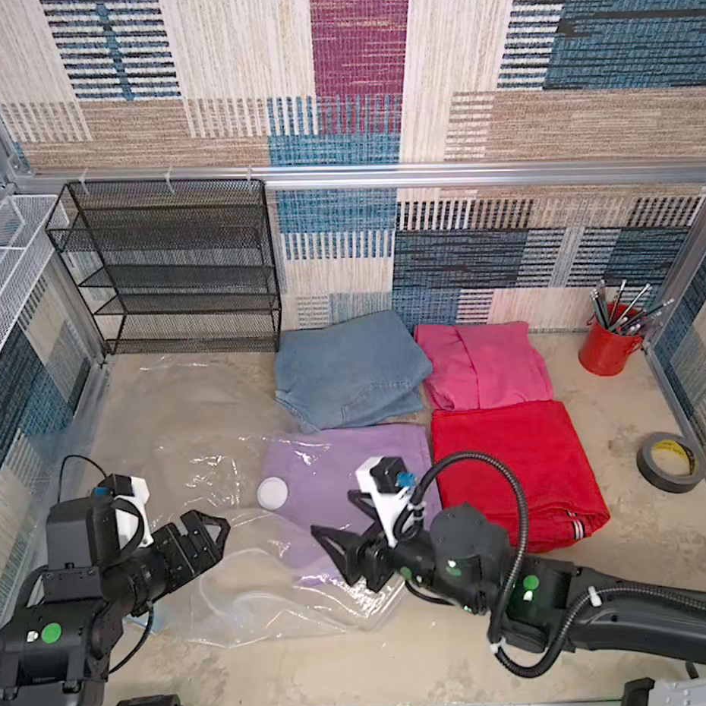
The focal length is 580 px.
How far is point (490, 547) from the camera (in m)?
0.528
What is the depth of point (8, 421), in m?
0.952
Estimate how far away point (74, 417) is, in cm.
118.1
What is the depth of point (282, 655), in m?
0.833
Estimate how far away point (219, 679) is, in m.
0.818
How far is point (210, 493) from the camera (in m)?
0.955
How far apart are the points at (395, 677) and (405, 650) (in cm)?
3.9
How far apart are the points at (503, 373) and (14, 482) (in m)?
0.883
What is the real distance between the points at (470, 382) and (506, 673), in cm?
60.7
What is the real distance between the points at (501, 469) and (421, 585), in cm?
15.5
